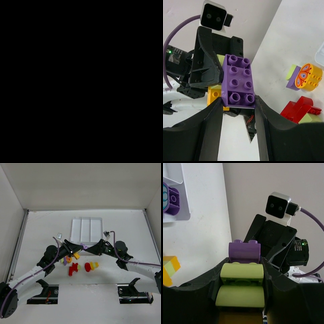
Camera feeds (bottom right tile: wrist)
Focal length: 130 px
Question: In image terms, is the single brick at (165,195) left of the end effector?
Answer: yes

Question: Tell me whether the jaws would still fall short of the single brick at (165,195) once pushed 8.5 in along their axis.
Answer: no

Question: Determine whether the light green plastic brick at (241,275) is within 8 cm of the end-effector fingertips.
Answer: yes

